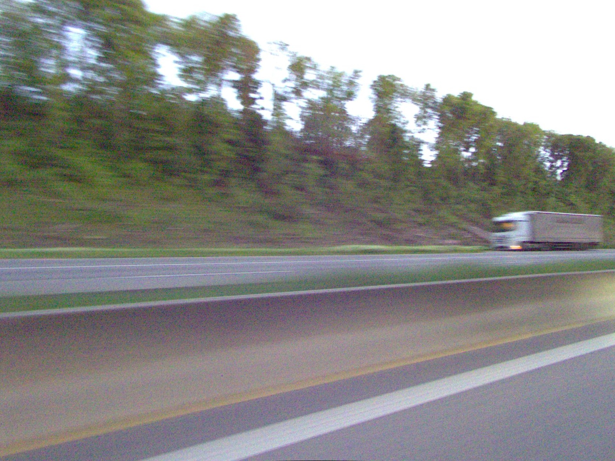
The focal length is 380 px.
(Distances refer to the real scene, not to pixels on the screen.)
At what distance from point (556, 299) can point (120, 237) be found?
33.4 meters

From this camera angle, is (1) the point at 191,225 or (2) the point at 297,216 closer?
(1) the point at 191,225

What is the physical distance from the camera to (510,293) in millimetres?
5461

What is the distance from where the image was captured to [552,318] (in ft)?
18.9

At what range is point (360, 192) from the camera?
55.2 metres

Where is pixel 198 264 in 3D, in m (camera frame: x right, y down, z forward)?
(-4.79, 1.44, 16.84)

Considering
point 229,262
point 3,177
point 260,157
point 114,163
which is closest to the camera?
point 229,262

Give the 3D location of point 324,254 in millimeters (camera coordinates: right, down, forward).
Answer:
(1131, 1551, 24853)

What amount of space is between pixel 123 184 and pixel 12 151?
37.9 feet

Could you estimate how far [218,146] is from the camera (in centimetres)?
4877

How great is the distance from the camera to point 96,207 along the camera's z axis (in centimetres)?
3579

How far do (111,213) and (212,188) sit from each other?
15.5 meters

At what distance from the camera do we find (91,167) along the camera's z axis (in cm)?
4133

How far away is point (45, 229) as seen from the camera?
3121 centimetres

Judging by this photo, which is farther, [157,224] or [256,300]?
[157,224]

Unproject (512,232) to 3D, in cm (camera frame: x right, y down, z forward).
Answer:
(2081, 21, 3763)

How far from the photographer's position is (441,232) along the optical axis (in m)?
54.9

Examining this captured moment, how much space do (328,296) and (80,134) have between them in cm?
5502

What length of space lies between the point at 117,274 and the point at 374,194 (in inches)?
1977

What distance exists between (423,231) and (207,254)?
127ft

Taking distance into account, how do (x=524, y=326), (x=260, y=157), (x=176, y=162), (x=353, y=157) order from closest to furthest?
(x=524, y=326), (x=176, y=162), (x=260, y=157), (x=353, y=157)

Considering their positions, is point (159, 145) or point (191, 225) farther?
point (159, 145)

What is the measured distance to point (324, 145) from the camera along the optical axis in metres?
5.64
